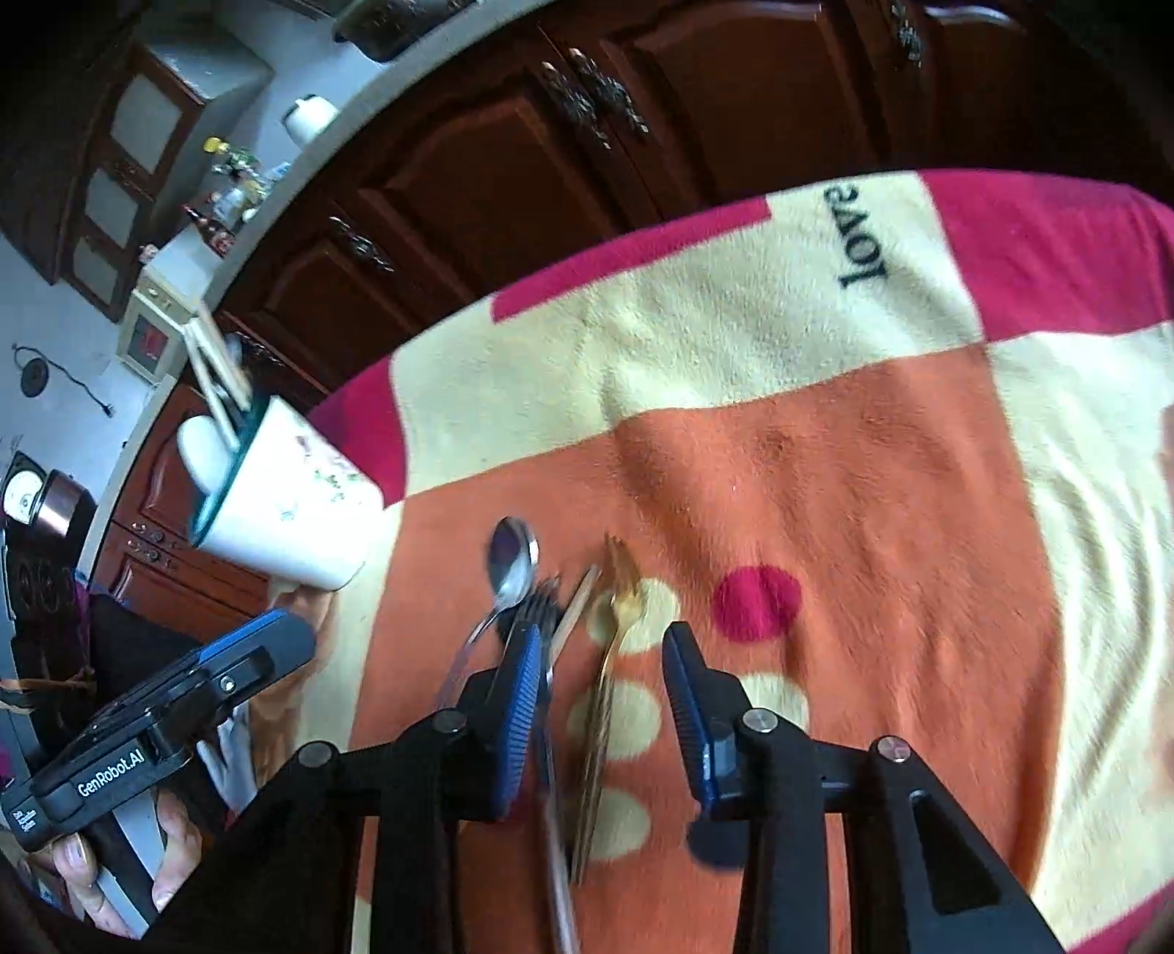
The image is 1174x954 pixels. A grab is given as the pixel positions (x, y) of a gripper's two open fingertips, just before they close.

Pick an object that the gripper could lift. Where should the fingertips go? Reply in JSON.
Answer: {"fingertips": [[497, 514], [547, 609]]}

